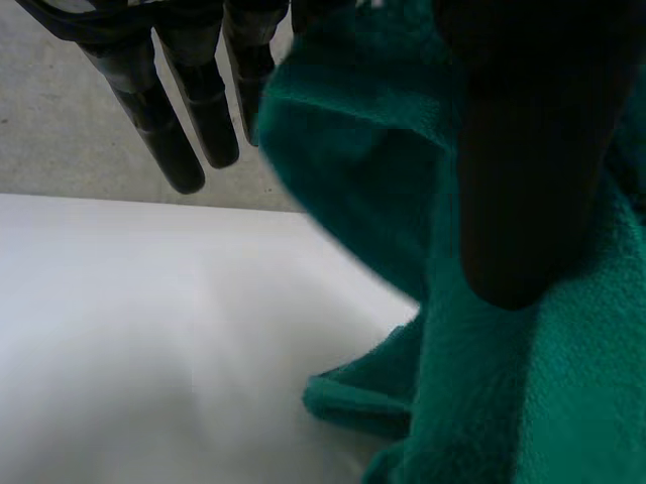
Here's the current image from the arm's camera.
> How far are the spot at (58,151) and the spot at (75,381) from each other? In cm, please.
42.6 centimeters.
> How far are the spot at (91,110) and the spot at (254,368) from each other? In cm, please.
47.2 centimeters.
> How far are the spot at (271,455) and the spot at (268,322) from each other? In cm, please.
16.1 centimeters.
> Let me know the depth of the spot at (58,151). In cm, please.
56.8 centimeters.
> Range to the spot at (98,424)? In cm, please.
25.1 centimeters.
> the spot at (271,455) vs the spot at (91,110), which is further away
The spot at (91,110).
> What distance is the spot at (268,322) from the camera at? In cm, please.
40.4 centimeters.
